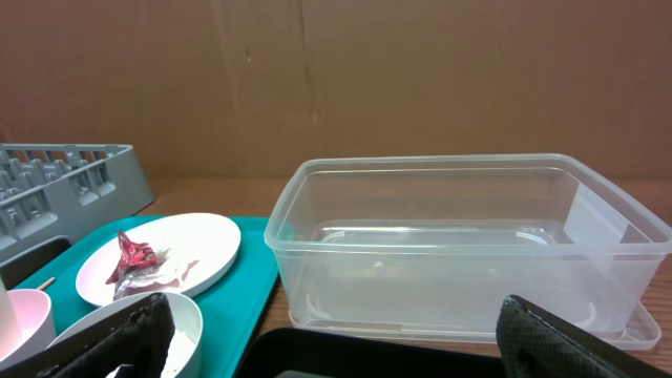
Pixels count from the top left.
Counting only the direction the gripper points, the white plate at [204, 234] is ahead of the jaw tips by 329 mm.
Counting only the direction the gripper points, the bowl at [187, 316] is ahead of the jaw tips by 155 mm.
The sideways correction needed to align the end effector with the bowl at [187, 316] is 131 mm left.
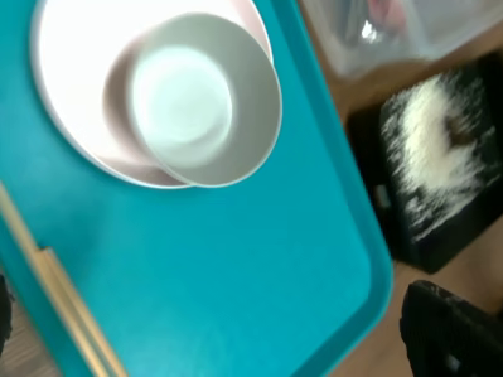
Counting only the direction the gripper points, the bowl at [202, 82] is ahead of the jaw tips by 247 mm.
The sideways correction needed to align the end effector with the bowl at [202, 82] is 4 mm left.
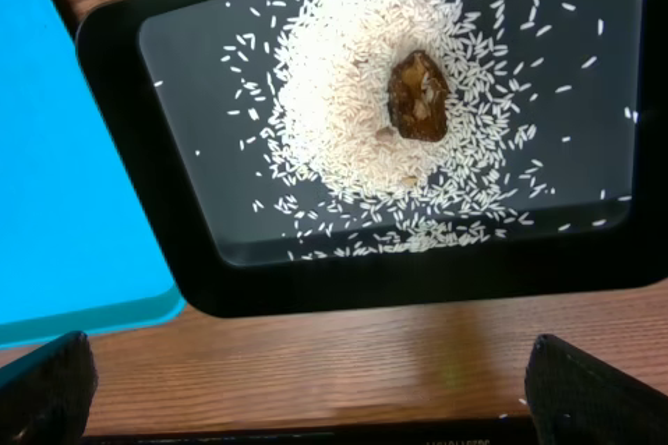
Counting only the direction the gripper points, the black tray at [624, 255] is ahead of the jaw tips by 135 mm.
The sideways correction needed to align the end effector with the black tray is 169 mm right.
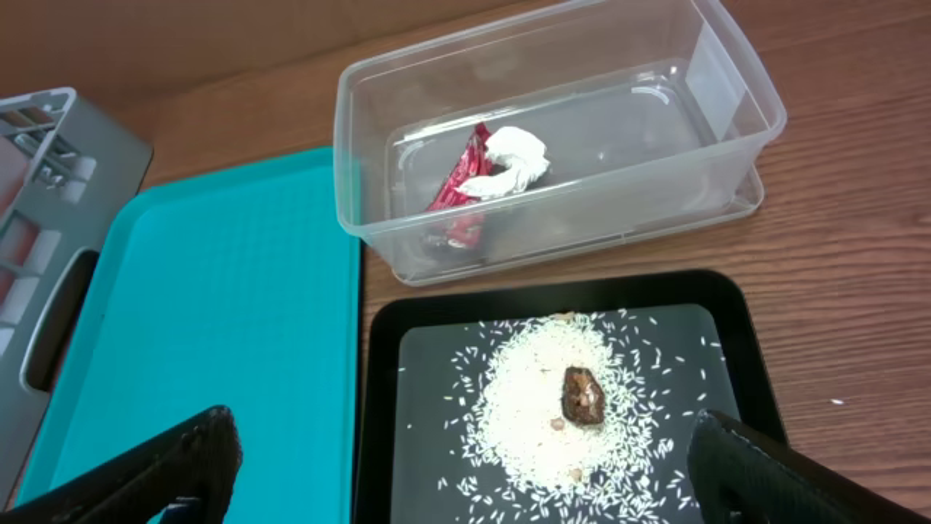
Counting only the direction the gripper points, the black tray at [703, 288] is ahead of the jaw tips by 236 mm.
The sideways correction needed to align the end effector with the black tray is 177 mm right.
